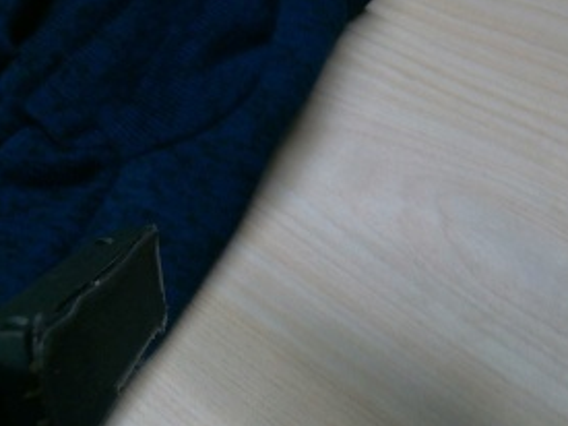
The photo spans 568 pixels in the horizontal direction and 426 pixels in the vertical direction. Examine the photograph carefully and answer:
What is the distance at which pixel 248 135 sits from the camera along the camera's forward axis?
159 millimetres

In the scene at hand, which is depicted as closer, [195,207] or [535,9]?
[195,207]

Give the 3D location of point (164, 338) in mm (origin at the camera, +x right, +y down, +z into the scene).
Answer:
(-38, 40, 149)

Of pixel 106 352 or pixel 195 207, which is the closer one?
pixel 106 352

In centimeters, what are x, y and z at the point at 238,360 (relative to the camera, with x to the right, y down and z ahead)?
(-1.4, 4.6, 14.2)

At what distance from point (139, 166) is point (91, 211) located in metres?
0.024

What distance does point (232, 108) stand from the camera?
16.9 centimetres

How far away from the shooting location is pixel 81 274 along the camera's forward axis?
0.235 ft

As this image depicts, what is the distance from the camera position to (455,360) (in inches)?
5.11

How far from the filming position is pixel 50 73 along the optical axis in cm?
18.8

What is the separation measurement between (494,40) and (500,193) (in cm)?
7.2

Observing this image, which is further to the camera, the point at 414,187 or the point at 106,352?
the point at 414,187

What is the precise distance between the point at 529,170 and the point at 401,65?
6.7 centimetres

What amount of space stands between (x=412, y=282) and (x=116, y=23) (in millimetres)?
154

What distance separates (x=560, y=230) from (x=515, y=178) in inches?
0.91

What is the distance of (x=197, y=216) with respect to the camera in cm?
15.2

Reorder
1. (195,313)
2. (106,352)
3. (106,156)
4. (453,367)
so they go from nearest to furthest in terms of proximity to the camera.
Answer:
(106,352) < (453,367) < (195,313) < (106,156)

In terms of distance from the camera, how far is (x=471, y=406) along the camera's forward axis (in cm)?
12.4

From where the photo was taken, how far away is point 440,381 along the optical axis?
128mm

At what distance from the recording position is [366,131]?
0.169m

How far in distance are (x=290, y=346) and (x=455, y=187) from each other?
0.257 feet

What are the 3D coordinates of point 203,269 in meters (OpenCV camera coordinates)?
(-0.026, 0.019, 0.152)

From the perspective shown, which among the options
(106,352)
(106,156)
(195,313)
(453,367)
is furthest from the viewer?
(106,156)
